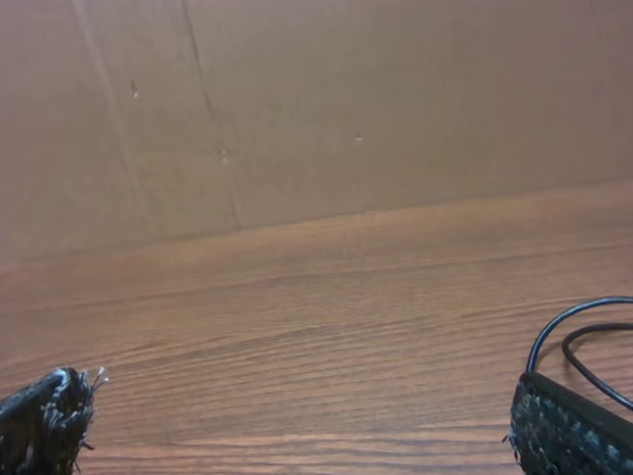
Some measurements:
Could you tell me how far apart the brown cardboard wall at (282, 107) and the spot at pixel (285, 359) really are?
roughly 346mm
Let me know how far beyond the spot at pixel (285, 359) the spot at pixel (0, 147) sits along the viewing direction.
Around 241mm deeper.
Estimate the distance between the camera and the brown cardboard wall at (282, 107).
It's roughly 576mm from the lens.
what depth is the spot at pixel (257, 455) at
294mm from the camera.
